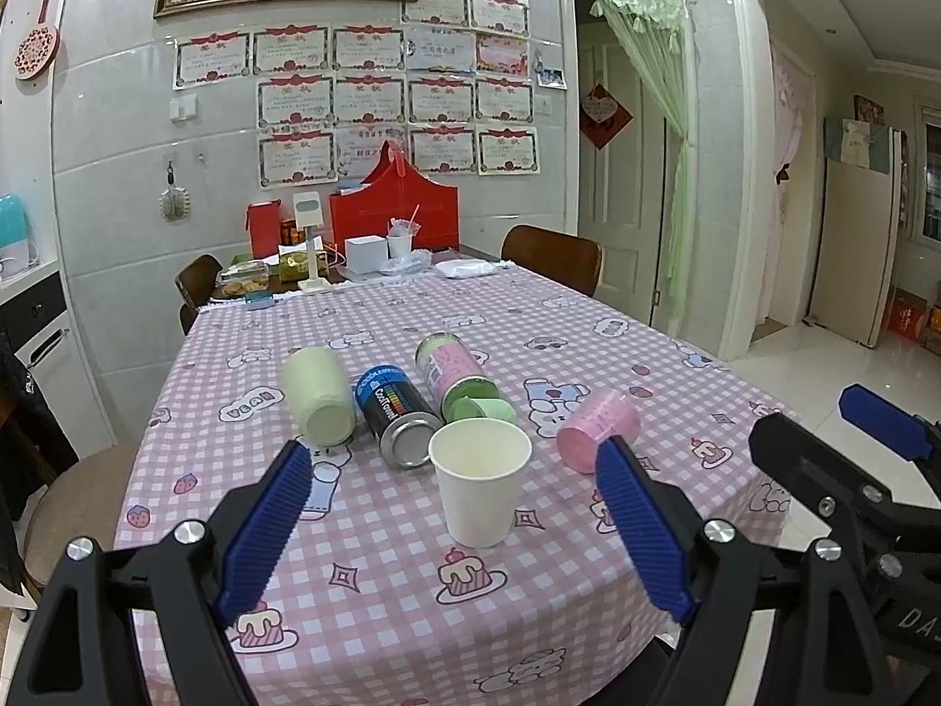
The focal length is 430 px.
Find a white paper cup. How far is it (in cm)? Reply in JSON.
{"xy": [481, 484], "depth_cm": 26.8}
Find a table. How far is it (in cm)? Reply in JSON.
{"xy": [380, 615], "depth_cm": 24.4}
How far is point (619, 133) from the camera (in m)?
2.245
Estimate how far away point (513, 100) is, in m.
1.531
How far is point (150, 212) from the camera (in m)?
1.152
